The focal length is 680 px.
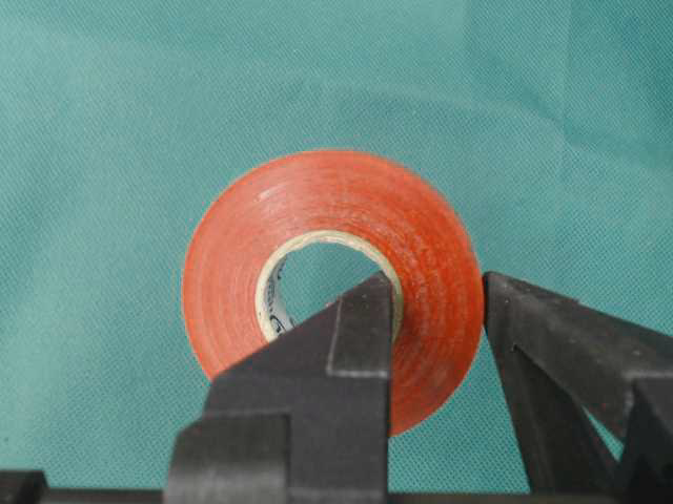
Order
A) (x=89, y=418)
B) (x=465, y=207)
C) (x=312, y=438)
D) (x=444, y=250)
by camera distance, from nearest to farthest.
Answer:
(x=312, y=438) < (x=444, y=250) < (x=89, y=418) < (x=465, y=207)

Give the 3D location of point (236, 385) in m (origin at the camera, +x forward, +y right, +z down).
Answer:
(0.084, -0.012, 0.015)

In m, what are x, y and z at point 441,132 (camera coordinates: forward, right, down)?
(0.249, 0.040, -0.047)

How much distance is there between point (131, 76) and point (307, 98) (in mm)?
62

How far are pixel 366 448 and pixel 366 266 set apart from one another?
16.4 cm

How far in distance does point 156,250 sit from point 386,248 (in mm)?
105

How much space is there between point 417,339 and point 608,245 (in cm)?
12.5

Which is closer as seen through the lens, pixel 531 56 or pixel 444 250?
pixel 444 250

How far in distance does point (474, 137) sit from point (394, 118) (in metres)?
0.03

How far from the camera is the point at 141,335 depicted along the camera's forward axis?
0.734 ft

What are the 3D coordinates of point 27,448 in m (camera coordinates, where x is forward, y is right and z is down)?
(0.214, -0.095, 0.059)

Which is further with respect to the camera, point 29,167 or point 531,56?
point 531,56

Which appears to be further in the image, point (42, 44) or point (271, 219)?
point (42, 44)

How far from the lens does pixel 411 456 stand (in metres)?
0.23

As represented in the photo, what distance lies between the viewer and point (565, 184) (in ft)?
0.82

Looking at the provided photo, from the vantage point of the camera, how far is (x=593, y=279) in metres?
0.24

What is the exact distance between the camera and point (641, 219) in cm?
25.0

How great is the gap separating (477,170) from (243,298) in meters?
0.12

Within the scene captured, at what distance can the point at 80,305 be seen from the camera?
0.22m

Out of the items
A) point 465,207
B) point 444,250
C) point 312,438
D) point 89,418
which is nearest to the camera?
point 312,438

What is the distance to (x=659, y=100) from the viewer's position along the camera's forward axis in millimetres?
261

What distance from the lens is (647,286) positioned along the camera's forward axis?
0.24 metres

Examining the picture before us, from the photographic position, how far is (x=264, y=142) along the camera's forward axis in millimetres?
242
